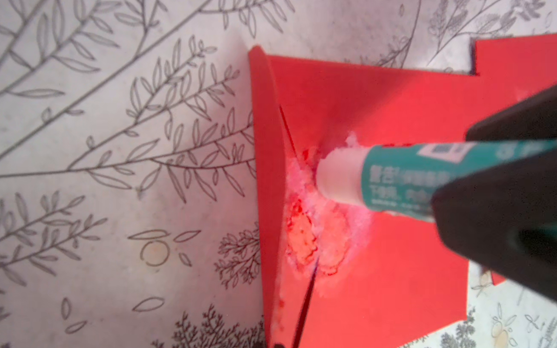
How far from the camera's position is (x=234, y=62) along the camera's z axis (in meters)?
0.084

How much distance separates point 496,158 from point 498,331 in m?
0.140

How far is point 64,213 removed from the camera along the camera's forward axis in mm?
68

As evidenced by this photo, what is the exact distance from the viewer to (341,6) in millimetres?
98

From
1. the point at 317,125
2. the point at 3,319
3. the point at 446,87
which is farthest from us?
the point at 446,87

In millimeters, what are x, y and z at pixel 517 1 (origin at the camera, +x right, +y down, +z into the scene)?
(109, -73, 136)

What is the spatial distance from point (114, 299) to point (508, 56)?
17.9 cm

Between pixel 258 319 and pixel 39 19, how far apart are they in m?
0.093

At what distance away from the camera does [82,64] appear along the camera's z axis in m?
0.069

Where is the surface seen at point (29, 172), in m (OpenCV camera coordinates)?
(-0.057, 0.000, 0.065)

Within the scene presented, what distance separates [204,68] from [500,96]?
0.132 metres

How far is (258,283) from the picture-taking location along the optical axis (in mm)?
89

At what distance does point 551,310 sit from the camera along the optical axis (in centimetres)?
17.0

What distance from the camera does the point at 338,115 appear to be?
0.098 meters

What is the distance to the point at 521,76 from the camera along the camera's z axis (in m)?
0.138

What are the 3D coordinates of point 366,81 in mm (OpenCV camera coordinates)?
(30, -30, 102)

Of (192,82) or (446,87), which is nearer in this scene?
(192,82)

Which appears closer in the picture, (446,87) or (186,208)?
(186,208)

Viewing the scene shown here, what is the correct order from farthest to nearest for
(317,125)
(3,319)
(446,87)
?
(446,87) > (317,125) > (3,319)

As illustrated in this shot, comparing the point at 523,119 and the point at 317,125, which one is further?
the point at 317,125

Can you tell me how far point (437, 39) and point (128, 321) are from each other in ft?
0.465

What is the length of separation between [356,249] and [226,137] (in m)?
0.060

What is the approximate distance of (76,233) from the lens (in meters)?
0.069
